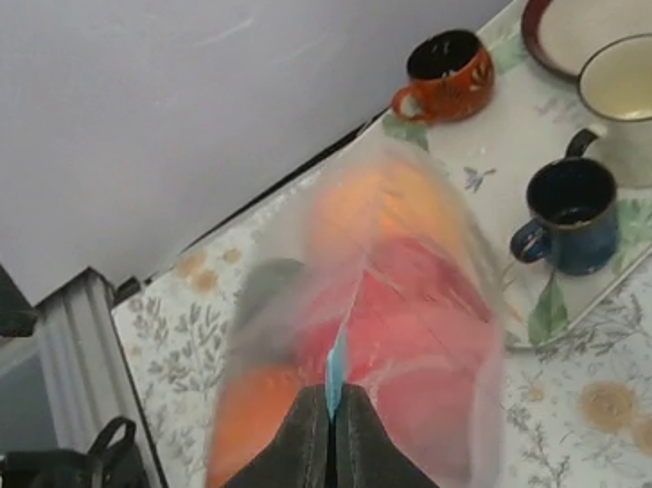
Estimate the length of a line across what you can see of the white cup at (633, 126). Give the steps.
Real size ≈ 11.5 cm
Edges: (624, 184), (649, 34)
Size in the image = √((649 − 624)² + (184 − 34)²) = 152 px
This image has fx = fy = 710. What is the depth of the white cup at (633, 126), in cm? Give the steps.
Depth = focal length × real size ÷ size in the image = 710 × 11.5 ÷ 152 = 53.7 cm
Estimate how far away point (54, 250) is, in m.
0.748
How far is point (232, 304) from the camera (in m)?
0.690
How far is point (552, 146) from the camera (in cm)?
63.5
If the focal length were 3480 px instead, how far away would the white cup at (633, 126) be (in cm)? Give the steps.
Depth = focal length × real size ÷ size in the image = 3480 × 11.5 ÷ 152 = 263.3 cm
